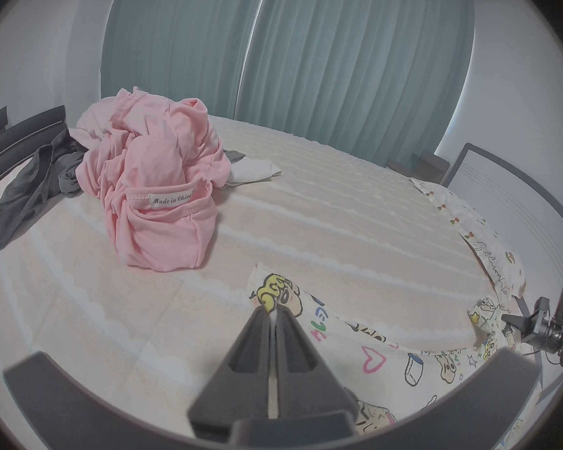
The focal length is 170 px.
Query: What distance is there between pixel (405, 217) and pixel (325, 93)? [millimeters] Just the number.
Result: 1049
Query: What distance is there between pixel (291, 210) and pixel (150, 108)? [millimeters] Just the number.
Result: 249
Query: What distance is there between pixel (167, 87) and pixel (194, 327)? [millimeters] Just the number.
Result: 1661
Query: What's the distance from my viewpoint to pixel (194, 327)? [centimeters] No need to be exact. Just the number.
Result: 11
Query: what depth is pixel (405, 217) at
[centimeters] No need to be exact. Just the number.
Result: 41
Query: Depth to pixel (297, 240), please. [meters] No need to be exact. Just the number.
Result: 0.22
